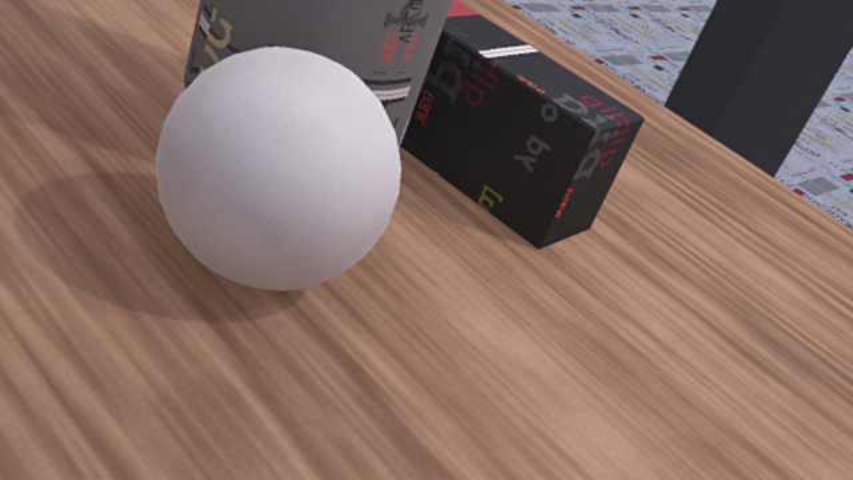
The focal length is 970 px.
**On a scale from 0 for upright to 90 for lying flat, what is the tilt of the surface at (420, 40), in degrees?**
approximately 0 degrees

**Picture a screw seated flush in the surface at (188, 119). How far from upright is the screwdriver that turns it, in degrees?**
approximately 63 degrees

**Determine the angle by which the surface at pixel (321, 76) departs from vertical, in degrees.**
approximately 81 degrees

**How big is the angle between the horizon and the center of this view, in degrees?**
approximately 30 degrees

